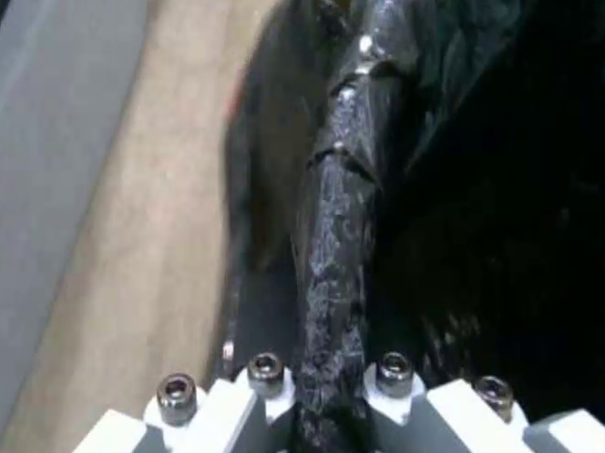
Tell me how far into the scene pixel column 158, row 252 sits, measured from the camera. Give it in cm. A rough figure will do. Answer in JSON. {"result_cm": 51}
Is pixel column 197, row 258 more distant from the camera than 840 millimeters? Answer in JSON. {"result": false}
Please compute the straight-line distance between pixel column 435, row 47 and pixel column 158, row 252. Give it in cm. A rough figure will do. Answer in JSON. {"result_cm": 44}
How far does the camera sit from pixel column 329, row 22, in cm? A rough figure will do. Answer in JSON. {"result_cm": 13}
